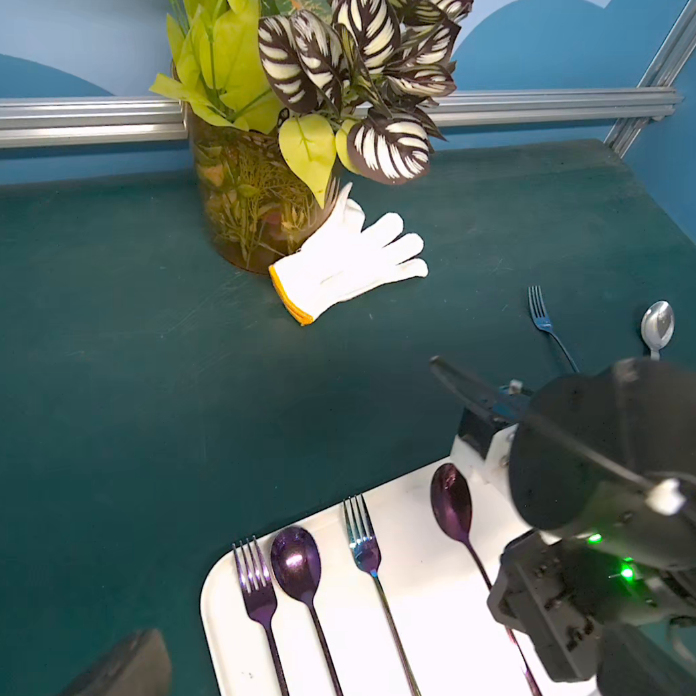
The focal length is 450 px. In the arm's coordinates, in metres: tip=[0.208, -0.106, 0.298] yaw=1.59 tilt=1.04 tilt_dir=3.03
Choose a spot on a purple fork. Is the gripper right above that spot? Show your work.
Purple fork: at (251, 567)
Where the gripper would land: (302, 661)
Offset right in the picture ≈ -0.046 m
Offset up in the picture ≈ 0.059 m
Picture right, in the arm's axes = (cos(yaw), sin(yaw)) = (cos(1.59), sin(1.59)) = (-0.019, 1.000)
Picture up, in the arm's axes = (-sin(yaw), cos(yaw)) = (-1.000, -0.019)
Move = offset right × picture right + offset up × picture up = -0.046 × (-0.019, 1.000) + 0.059 × (-1.000, -0.019) = (-0.058, -0.047) m
Goal = tip + move = (0.208, -0.106) + (-0.058, -0.047) = (0.150, -0.153) m
Distance to move = √((-0.058)² + (-0.047)²) = 0.075 m
Lined up (within 0.02 m)? 0.075 ≥ 0.02, so no
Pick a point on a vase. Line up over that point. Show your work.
Vase: at (264, 213)
Where the gripper would land: (302, 661)
Offset right in the picture ≈ -0.074 m
Offset up in the picture ≈ 0.351 m
Picture right, in the arm's axes = (cos(yaw), sin(yaw)) = (cos(1.59), sin(1.59)) = (-0.019, 1.000)
Picture up, in the arm's axes = (-sin(yaw), cos(yaw)) = (-1.000, -0.019)
Move = offset right × picture right + offset up × picture up = -0.074 × (-0.019, 1.000) + 0.351 × (-1.000, -0.019) = (-0.350, -0.081) m
Goal = tip + move = (0.208, -0.106) + (-0.350, -0.081) = (-0.142, -0.187) m
Distance to move = √((-0.350)² + (-0.081)²) = 0.359 m
Lined up to begin with (within 0.02 m)? 0.359 ≥ 0.02, so no
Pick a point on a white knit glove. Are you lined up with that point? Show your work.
White knit glove: at (344, 260)
Where the gripper would land: (302, 661)
Offset right in the picture ≈ 0.012 m
Offset up in the picture ≈ 0.360 m
Picture right, in the arm's axes = (cos(yaw), sin(yaw)) = (cos(1.59), sin(1.59)) = (-0.019, 1.000)
Picture up, in the arm's axes = (-sin(yaw), cos(yaw)) = (-1.000, -0.019)
Move = offset right × picture right + offset up × picture up = 0.012 × (-0.019, 1.000) + 0.360 × (-1.000, -0.019) = (-0.360, 0.005) m
Goal = tip + move = (0.208, -0.106) + (-0.360, 0.005) = (-0.152, -0.101) m
Distance to move = √((-0.360)² + 0.005²) = 0.360 m
Lined up (within 0.02 m)? 0.360 ≥ 0.02, so no
